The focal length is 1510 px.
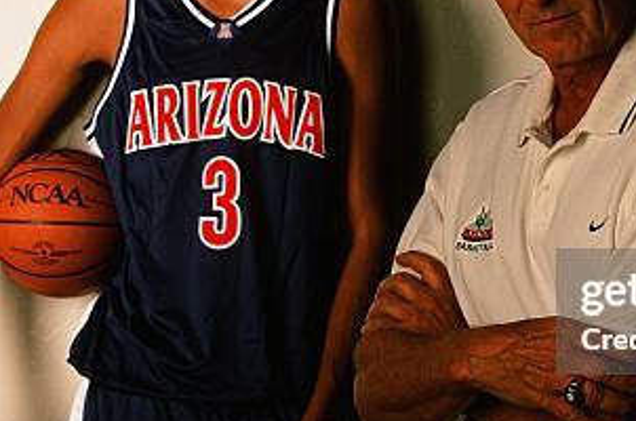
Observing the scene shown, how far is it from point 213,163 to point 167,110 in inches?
4.5

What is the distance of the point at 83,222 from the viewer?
2.41 meters

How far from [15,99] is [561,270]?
137cm

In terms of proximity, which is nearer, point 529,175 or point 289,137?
point 529,175

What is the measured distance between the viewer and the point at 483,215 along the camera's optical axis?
155 centimetres

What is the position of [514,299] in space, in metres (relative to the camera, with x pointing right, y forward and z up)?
(0.19, 1.48, -0.09)

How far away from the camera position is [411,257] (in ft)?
5.29

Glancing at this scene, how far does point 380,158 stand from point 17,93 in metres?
0.62

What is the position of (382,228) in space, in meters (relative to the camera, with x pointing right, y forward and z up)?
(0.10, 2.41, -0.03)

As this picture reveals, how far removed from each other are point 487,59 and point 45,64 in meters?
0.74

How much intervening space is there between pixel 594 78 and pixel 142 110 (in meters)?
1.07

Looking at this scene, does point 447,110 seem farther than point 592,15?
Yes

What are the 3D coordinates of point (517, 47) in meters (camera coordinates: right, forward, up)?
(0.34, 2.59, 0.28)

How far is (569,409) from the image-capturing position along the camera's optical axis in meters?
1.34

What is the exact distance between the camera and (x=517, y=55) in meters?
2.59

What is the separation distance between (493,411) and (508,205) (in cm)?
21

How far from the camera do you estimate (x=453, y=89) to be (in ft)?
8.52

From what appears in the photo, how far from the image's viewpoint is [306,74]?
241cm

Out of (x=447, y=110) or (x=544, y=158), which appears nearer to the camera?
(x=544, y=158)

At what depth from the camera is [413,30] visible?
8.52ft

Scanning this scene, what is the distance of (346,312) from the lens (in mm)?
2375
